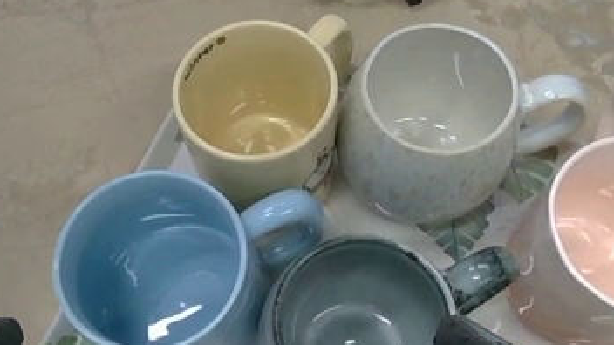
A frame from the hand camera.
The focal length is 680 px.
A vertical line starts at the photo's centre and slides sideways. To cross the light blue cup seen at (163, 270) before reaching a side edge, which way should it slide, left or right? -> Left.
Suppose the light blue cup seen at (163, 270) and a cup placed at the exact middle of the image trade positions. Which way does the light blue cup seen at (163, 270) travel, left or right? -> Right.
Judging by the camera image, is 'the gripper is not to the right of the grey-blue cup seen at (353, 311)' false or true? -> True.
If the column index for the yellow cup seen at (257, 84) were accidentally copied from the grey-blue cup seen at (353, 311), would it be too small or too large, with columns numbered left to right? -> Too large.
